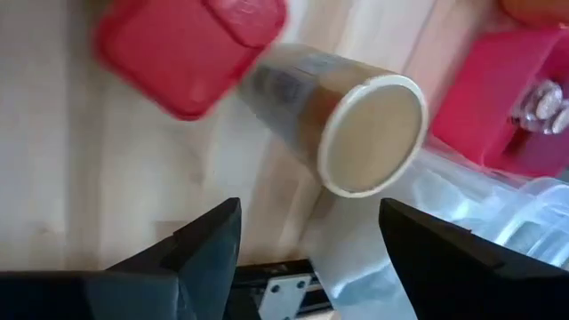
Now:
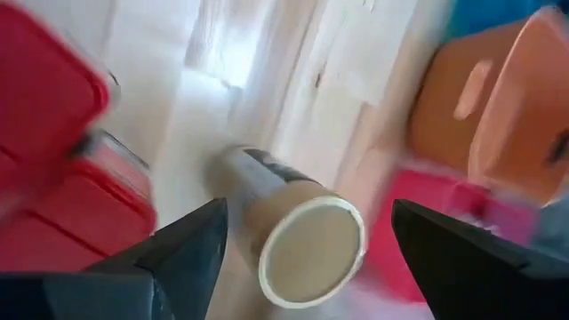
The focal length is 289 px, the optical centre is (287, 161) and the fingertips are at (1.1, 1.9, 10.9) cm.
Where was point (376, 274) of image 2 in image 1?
[445, 144]
